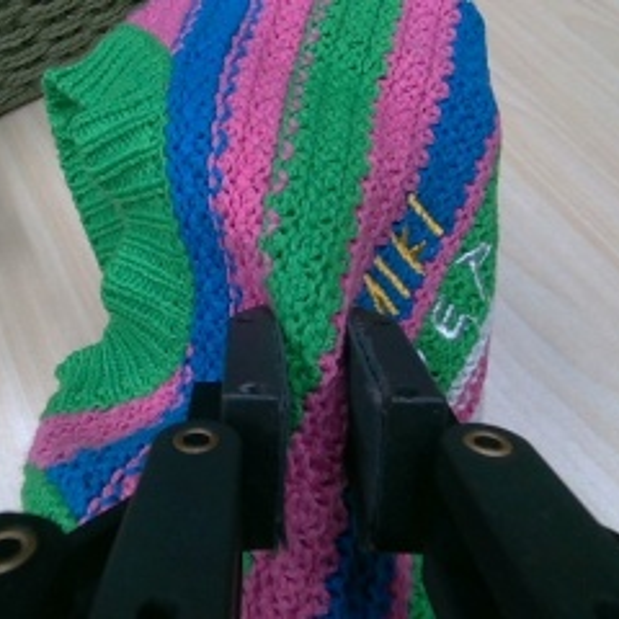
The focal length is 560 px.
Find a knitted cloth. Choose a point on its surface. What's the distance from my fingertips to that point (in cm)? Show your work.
Where the fingertips would meet: pixel (296, 342), depth ≈ 11.2 cm
Knitted cloth: pixel (277, 125), depth ≈ 11.0 cm
Ahead = object depth - fingertip depth = 11.0 - 11.2 = -0.2 cm
Right of the fingertips ≈ -0.4 cm
Down from the fingertips ≈ -4.3 cm
Straight-line distance = sqrt(ahead^2 + right^2 + down^2) = sqrt((-0.2)^2 + (-0.4)^2 + (-4.3)^2) = 4.3 cm
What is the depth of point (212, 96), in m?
0.115
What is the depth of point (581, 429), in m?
0.220
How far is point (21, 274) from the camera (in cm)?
28.3
